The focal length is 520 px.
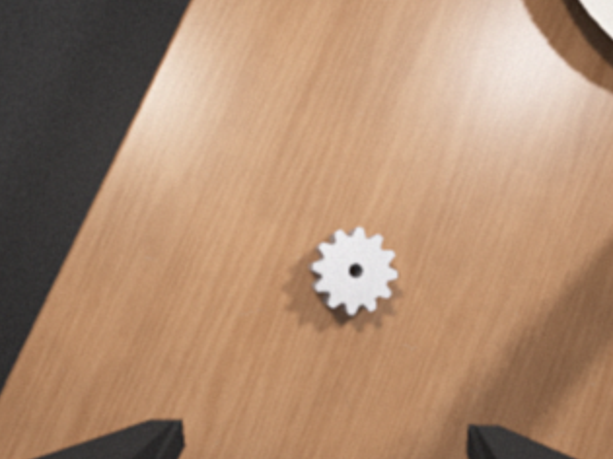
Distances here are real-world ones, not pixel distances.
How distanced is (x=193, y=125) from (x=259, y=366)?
0.147 metres

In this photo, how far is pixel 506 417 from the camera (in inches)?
12.62

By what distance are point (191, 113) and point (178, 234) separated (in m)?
0.071

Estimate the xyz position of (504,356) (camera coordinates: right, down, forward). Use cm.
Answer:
(13.0, 8.3, 32.4)

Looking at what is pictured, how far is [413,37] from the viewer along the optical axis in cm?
33.3

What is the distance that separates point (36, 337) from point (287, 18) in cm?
23.4

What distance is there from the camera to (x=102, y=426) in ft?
0.971

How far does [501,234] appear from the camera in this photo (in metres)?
0.330

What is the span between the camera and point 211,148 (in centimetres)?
31.4

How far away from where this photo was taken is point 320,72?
0.325m

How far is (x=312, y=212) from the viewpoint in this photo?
0.318 meters

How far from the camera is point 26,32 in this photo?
1037mm

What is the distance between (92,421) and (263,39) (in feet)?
0.793

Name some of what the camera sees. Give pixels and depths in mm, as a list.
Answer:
- gear [366,271]: 295 mm

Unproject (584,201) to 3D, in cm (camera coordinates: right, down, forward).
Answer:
(19.0, -1.9, 33.8)
